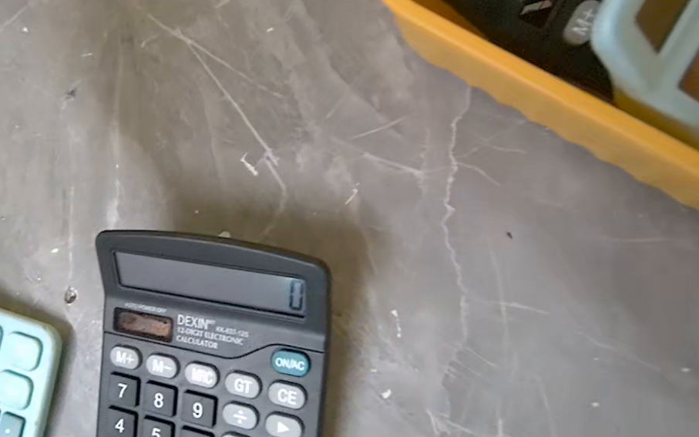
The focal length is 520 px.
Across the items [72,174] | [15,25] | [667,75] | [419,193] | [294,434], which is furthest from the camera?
[15,25]

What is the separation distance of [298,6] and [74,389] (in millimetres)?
240

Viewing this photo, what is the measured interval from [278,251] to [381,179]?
70mm

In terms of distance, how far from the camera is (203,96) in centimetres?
28.8

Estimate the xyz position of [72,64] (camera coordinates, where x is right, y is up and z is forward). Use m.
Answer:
(-0.176, 0.092, 0.305)

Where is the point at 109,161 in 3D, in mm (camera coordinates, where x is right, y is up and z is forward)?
(-145, 33, 291)

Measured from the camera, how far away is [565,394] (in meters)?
0.25

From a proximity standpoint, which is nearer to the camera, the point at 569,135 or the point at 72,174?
the point at 569,135

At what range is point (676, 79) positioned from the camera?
0.20 metres

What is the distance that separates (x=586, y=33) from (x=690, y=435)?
155 millimetres

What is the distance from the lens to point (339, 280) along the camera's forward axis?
265mm

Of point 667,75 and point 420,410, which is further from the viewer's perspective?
point 420,410

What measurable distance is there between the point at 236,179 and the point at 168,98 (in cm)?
6.4

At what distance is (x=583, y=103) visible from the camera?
19.2 cm

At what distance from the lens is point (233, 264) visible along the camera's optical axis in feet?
0.76

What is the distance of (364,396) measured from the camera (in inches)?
10.08

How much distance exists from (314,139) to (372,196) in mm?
41

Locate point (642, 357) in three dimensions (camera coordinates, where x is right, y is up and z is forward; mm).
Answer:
(116, -54, 245)

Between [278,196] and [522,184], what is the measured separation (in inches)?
4.48

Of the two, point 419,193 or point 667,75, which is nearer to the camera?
point 667,75

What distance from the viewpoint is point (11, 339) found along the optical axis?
10.44 inches

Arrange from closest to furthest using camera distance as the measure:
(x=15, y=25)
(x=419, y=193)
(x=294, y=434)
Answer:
(x=294, y=434) → (x=419, y=193) → (x=15, y=25)

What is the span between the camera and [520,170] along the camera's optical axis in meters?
0.26
